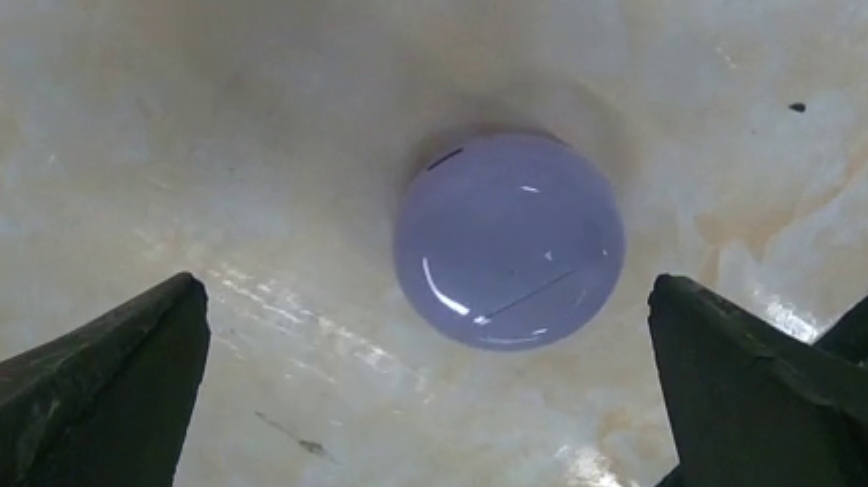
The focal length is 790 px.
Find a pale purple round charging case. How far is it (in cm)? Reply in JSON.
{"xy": [510, 233], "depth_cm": 16.1}
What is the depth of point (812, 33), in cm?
16.3
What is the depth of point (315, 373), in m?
0.198
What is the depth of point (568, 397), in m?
0.203
